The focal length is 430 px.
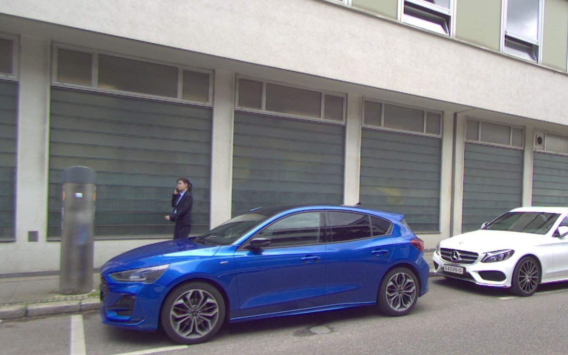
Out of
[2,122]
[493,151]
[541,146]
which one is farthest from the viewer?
[541,146]

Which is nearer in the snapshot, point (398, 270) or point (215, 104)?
point (398, 270)

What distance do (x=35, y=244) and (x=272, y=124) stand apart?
201 inches

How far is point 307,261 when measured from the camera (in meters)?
5.00

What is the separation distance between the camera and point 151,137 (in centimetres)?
867

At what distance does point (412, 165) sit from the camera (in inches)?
460

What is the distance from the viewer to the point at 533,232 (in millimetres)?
7227

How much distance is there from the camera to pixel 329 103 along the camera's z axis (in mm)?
10651

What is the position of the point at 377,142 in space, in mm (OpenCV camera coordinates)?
(2469, -898, 11063)

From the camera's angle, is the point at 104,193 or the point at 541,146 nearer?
the point at 104,193

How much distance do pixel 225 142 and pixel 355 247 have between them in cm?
475

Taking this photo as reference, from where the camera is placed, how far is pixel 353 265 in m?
5.25

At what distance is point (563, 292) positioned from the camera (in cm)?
680

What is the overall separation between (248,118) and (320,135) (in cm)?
190

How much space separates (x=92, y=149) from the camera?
27.0 ft

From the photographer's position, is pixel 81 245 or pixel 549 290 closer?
pixel 81 245

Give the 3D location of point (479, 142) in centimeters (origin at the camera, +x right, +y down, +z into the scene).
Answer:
(608, -104, 1289)

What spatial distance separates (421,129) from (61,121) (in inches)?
345

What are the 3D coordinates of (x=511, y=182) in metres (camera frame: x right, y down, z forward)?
(7.58, 0.14, 13.66)

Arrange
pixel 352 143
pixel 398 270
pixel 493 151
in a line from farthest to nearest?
pixel 493 151
pixel 352 143
pixel 398 270

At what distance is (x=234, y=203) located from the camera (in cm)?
959

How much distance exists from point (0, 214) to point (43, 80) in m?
2.34

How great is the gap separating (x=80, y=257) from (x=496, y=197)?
12.0 meters
